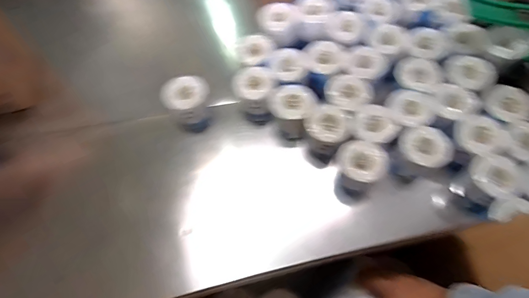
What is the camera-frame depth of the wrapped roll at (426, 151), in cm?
83.1
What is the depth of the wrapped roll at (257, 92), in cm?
91.4
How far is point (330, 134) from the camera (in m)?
0.830
